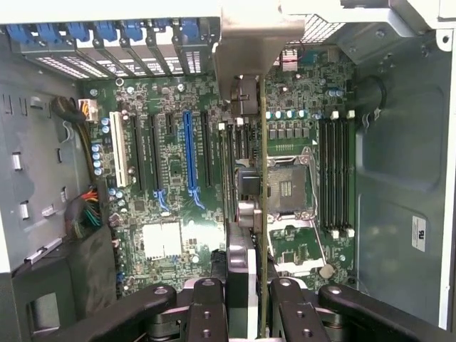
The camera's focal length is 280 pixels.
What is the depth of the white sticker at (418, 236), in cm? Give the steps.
True size ≈ 3.0 cm
Opposite edges: (418, 249), (419, 216)
Apparent size = √((419 − 418)² + (249 − 216)²) = 33 px
Distance from the camera = focal length × true size ÷ apparent size = 280 × 3.0 ÷ 33 = 25.5 cm
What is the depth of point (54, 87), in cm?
27.0
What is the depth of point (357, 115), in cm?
34.0
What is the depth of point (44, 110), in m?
0.25
